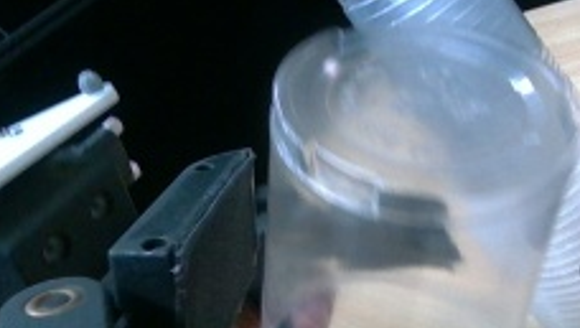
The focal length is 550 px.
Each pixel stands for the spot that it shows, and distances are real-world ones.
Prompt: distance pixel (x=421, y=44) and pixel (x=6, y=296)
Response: Approximately 5.6 in.

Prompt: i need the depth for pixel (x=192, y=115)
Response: Approximately 45.1 in.

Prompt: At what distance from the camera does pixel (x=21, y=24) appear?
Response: Approximately 43.1 in.

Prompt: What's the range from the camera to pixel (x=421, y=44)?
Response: Approximately 7.1 in.

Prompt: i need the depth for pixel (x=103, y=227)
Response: Approximately 7.1 in.

